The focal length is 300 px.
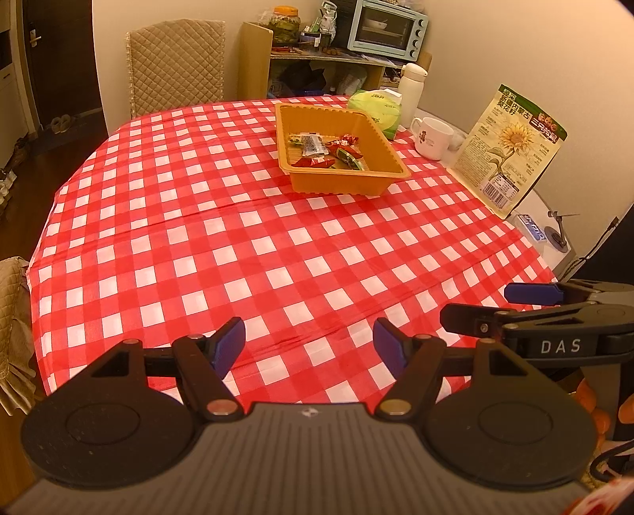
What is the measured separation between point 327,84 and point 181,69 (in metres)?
0.847

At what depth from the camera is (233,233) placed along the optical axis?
40.9cm

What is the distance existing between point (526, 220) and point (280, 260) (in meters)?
0.541

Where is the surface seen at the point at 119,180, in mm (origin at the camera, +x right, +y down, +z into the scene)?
(-351, -130, 455)

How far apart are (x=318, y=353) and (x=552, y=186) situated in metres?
1.172

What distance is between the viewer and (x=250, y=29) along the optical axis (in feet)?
3.441

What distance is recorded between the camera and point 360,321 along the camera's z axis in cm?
34.2

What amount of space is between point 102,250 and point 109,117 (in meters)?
1.293

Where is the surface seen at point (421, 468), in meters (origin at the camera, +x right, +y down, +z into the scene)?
(0.020, 0.040, 0.040)

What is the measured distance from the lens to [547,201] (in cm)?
89.9

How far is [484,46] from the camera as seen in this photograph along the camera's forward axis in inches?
37.22

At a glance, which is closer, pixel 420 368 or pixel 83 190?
pixel 420 368

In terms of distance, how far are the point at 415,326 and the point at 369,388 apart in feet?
0.342

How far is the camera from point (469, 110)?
1.181 m

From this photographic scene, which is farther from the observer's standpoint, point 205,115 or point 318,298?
point 205,115

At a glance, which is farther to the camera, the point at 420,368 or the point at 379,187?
the point at 379,187

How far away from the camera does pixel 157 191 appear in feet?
1.465

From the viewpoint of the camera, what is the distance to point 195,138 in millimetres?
570

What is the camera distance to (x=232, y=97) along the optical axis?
4.644 ft

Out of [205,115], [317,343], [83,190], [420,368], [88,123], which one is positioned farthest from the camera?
[88,123]

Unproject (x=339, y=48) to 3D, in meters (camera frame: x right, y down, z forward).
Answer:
(0.154, -1.015, 1.228)

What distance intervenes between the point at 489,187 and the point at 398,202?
248 mm

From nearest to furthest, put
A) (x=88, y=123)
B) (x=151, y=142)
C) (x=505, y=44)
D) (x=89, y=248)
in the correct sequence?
(x=89, y=248) < (x=151, y=142) < (x=505, y=44) < (x=88, y=123)
